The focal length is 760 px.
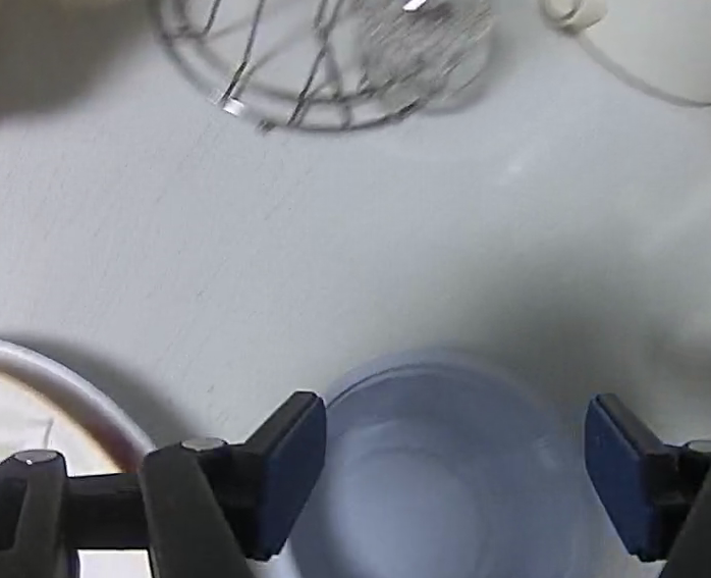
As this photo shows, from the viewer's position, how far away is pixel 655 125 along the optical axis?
429mm

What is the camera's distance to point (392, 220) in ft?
1.165

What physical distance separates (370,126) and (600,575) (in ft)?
0.780

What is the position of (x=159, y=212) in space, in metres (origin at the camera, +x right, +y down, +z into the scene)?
(-0.086, -0.032, 0.328)

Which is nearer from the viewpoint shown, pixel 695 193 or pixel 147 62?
pixel 147 62

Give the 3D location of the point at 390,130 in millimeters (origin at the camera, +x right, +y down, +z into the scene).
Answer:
(17, -79, 377)

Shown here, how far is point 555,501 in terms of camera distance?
317 millimetres

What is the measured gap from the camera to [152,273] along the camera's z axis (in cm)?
31.5

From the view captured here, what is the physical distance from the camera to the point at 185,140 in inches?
13.60

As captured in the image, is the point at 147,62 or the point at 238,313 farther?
the point at 147,62

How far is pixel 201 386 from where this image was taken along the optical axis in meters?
0.302

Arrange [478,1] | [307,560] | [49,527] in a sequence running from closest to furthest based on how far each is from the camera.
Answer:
[49,527]
[307,560]
[478,1]

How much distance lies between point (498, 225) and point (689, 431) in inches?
5.51

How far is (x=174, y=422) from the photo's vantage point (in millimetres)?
293

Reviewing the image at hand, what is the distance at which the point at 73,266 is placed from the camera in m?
0.308

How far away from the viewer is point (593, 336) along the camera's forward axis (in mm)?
356

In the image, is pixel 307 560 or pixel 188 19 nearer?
pixel 307 560

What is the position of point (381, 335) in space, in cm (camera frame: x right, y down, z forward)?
(1.1, 2.0, 33.1)

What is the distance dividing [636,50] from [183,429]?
327 millimetres

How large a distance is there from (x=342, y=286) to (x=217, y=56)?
13.5cm

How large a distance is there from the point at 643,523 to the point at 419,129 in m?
0.299

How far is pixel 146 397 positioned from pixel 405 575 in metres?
0.123

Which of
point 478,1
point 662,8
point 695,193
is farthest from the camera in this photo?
point 695,193
